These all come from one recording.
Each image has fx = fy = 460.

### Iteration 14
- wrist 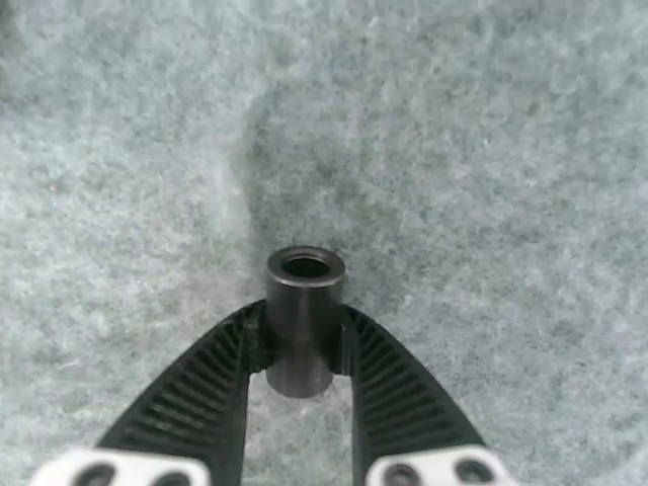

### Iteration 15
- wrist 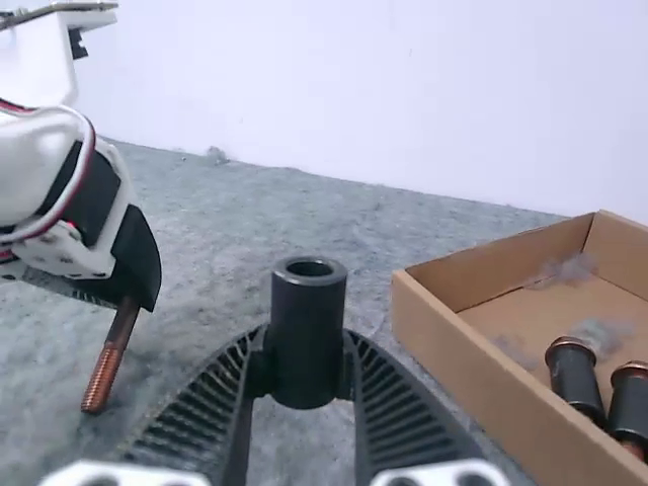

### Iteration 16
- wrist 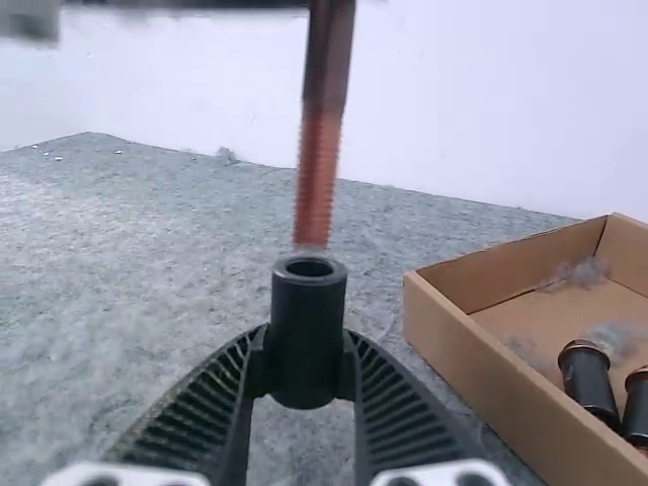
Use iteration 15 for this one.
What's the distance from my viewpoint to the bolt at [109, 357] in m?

The camera sees the bolt at [109, 357] at a depth of 0.201 meters.

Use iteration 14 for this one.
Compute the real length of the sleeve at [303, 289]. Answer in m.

Measured end to end, the sleeve at [303, 289] is approximately 0.040 meters.

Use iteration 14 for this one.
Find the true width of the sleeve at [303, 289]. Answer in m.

The width across the sleeve at [303, 289] works out to 0.018 meters.

